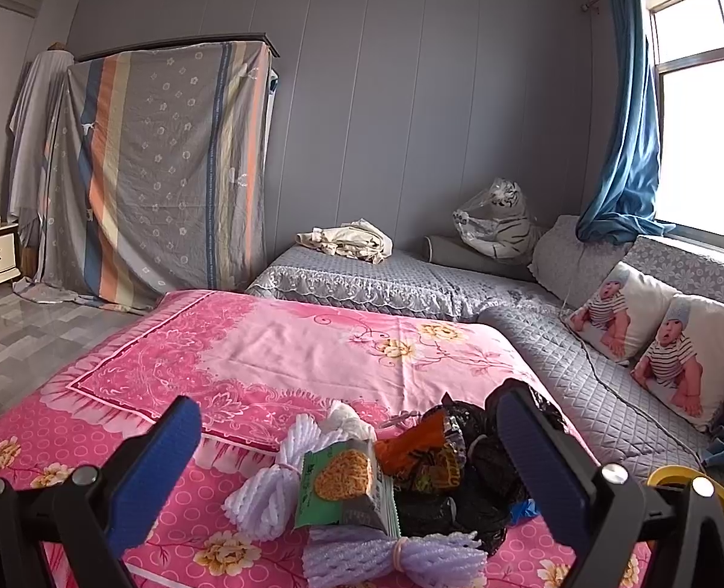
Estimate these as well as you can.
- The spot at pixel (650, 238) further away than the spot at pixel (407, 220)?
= No
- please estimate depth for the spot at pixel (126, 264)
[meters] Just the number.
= 1.92
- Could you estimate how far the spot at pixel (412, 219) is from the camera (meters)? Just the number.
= 2.42
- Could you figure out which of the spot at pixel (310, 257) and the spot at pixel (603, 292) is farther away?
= spot at pixel (310, 257)
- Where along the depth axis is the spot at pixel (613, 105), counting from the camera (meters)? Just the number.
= 1.91
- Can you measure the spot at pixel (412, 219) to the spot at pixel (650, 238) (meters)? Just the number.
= 1.51
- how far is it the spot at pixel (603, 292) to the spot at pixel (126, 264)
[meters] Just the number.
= 2.51
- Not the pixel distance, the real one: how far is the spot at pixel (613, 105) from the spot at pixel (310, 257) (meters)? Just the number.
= 2.33
